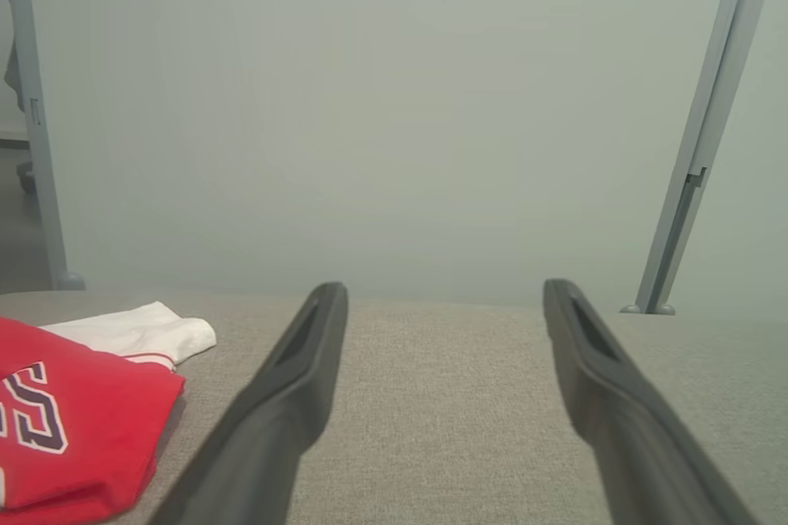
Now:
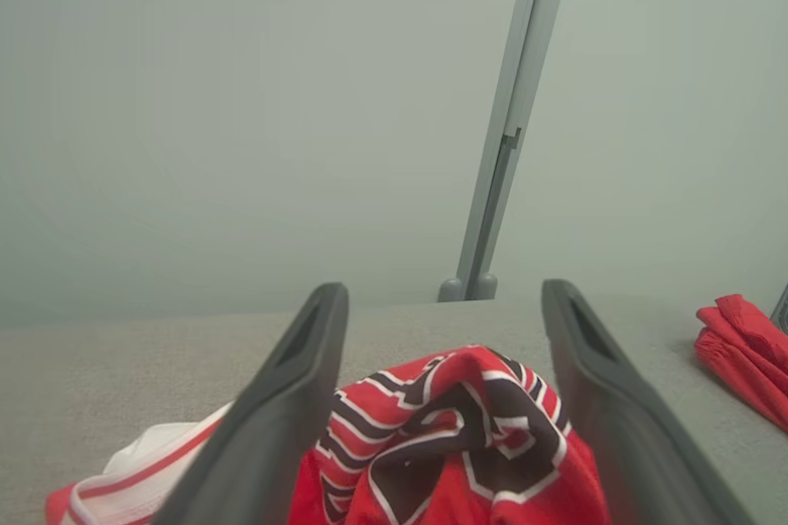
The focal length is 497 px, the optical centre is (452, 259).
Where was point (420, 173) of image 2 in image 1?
[610, 209]
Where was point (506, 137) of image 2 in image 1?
[691, 176]
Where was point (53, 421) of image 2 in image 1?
[392, 346]
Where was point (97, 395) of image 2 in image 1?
[411, 336]
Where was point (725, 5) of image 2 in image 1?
out of view
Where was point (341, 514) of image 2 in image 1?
hidden
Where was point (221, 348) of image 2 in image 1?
[480, 319]
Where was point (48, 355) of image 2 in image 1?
[371, 311]
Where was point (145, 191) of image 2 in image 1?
[397, 216]
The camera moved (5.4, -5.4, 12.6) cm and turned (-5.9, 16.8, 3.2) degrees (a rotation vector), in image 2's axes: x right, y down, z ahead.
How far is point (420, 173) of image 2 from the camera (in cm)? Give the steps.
Same point in image 1: (610, 209)
Lens distortion: small
Without the rotation = (610, 209) rotated by (5.9, -16.8, -3.2) degrees = (456, 155)
Parallax in x = 456 − 420 = 36 px
Pixels from centre = 456 − 452 = 4 px
Depth = (focal length × move right − pixels from centre × move ahead) ÷ parallax = (497 × 5.4 − 4 × 12.6) ÷ 36 = (2683.8 − 50.4) ÷ 36 = 2633.4 ÷ 36 = 73.2 cm
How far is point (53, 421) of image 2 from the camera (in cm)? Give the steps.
Same point in image 1: (392, 346)
Lens distortion: too large to triangulate
Depth by eye ≈ 27.0 cm
